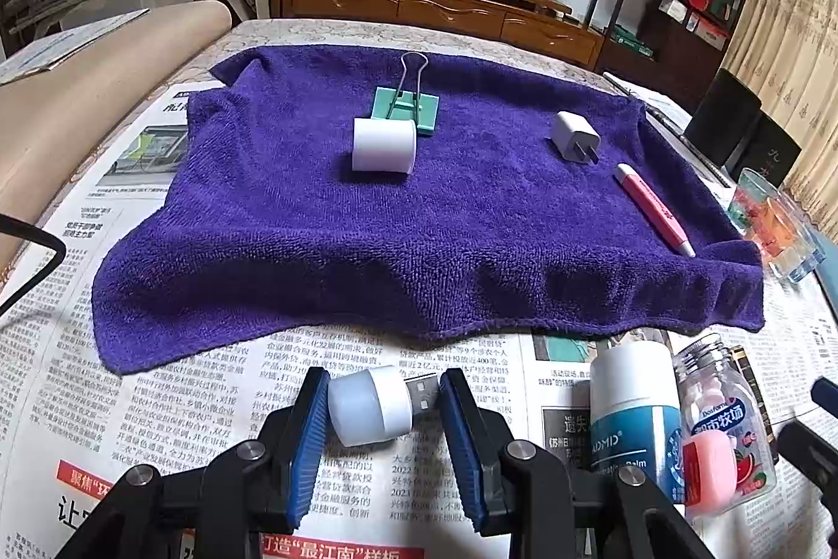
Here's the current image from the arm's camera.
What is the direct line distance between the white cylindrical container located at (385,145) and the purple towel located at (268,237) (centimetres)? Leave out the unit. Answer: 8.7
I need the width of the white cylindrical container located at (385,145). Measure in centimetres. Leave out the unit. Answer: 3.0
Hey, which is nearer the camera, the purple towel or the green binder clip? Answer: purple towel
